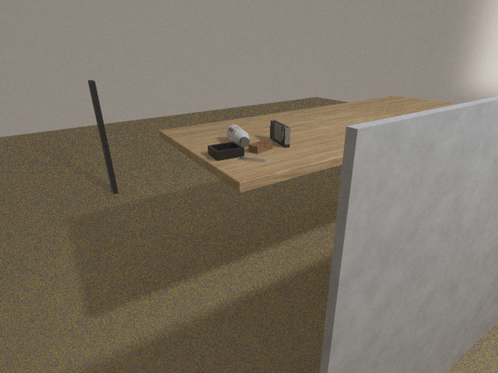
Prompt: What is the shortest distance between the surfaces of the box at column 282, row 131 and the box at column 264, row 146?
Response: 0.039 metres.

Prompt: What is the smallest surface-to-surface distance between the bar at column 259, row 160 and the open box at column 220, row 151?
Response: 0.010 metres.

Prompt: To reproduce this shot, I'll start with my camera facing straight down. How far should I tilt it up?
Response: 66 degrees.

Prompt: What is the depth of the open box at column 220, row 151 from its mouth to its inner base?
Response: 0.020 metres.

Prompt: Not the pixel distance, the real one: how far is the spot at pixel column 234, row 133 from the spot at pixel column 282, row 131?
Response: 0.155 metres.

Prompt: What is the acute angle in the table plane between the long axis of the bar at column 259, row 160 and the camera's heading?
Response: 71 degrees.

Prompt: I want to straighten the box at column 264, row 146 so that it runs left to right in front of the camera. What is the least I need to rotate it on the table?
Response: 48 degrees.

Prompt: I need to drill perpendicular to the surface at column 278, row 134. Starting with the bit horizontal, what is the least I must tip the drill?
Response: 0 degrees.

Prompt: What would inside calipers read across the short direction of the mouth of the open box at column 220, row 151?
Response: 0.060 metres.

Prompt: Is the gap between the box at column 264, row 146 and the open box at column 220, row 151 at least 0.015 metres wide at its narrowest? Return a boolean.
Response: True

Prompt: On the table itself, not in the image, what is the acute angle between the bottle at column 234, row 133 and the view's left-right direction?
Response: 72 degrees.

